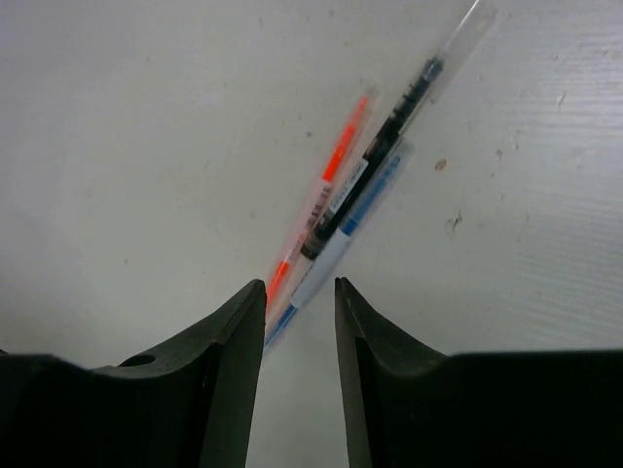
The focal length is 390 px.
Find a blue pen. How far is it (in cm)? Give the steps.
Position in the image: (336, 248)
Opposite edges: (266, 348), (404, 149)
Apparent size = √((404 − 266)² + (348 − 149)²) = 242 px
Actual size ≈ 13.2 cm
Depth = focal length × actual size / apparent size = 390 × 13.2 / 242 = 21.3 cm
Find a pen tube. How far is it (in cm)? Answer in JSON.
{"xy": [472, 26], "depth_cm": 16.8}
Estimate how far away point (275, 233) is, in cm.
21.5
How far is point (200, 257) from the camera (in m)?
0.241
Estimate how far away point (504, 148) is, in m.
0.165
